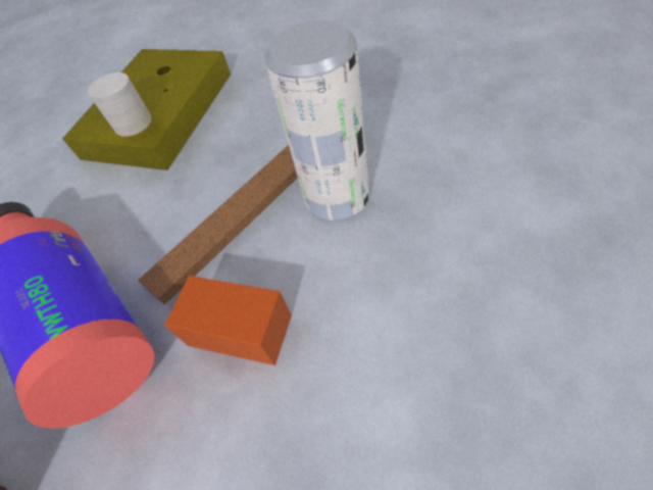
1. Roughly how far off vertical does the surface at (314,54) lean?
90°
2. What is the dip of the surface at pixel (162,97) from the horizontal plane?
1°
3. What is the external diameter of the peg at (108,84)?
4 cm
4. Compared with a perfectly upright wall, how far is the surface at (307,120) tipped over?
0°
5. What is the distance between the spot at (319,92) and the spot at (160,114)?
23 cm
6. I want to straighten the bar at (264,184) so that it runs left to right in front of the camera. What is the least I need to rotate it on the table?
50°
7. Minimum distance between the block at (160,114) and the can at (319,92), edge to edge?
14 cm
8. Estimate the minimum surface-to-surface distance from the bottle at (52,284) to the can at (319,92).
15 cm
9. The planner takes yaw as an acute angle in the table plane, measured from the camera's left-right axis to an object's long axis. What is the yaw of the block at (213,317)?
15°
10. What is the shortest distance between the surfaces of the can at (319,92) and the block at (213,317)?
8 cm
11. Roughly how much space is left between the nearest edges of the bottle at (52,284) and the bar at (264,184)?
2 cm
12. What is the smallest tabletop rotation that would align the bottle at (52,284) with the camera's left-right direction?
48°
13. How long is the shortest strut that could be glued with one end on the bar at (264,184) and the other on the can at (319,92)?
2 cm
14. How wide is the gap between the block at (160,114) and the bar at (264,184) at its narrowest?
9 cm
